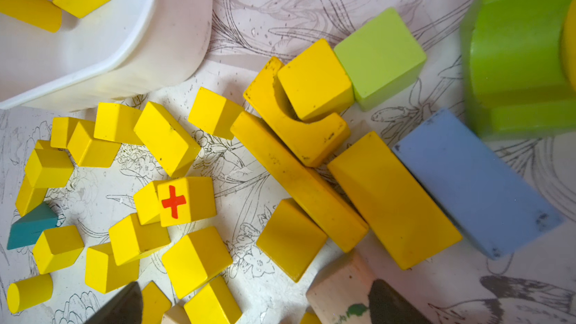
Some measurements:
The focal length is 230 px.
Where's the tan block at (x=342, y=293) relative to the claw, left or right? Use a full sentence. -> Compared with the jaws, the tan block at (x=342, y=293) is off to the right.
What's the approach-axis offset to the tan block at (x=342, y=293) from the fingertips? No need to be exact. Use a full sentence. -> The remaining forward travel before the fingers are even with the tan block at (x=342, y=293) is 0.01m.
